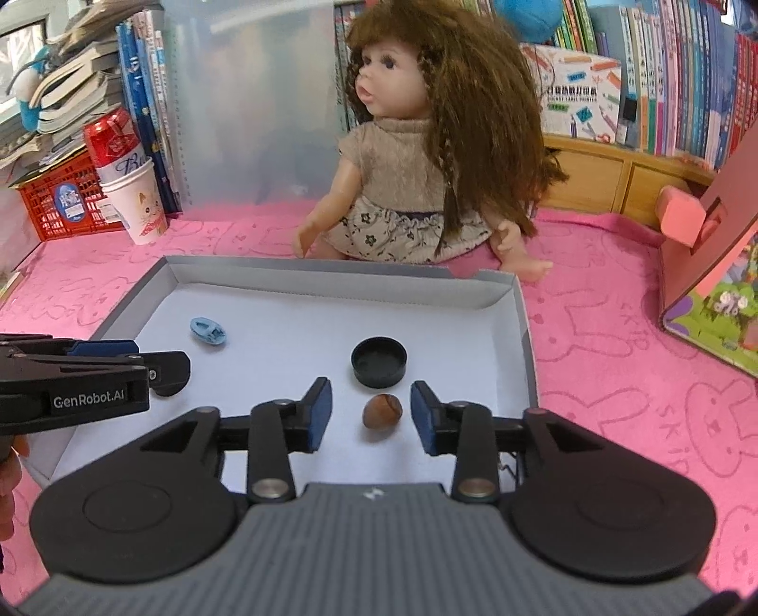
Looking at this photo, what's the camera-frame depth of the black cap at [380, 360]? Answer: 8.5 inches
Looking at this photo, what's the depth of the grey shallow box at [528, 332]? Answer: 7.5 inches
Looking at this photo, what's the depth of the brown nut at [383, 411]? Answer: 7.1 inches
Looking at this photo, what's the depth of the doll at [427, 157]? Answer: 10.3 inches
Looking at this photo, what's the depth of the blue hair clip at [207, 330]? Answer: 9.3 inches
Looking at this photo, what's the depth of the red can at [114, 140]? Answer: 11.4 inches
